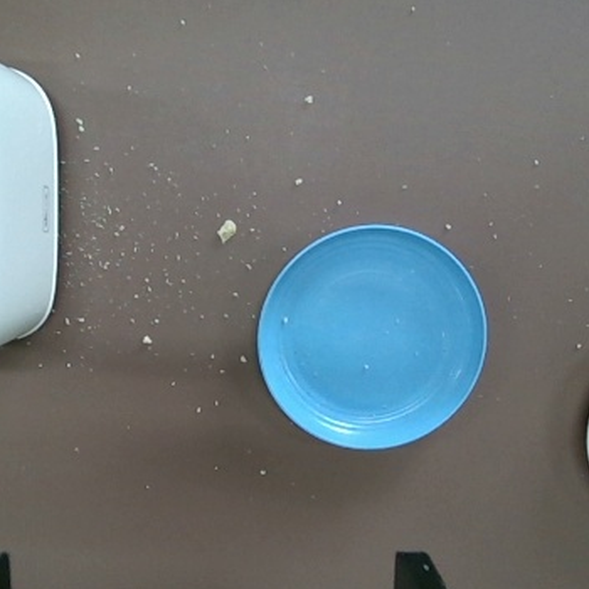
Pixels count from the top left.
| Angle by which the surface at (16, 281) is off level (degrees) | 89° |
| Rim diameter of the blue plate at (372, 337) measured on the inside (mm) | 185 millimetres |
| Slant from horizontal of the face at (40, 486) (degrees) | 0° |
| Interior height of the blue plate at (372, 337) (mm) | 18 millimetres |
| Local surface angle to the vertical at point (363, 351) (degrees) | 90° |
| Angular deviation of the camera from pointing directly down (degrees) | 8° |
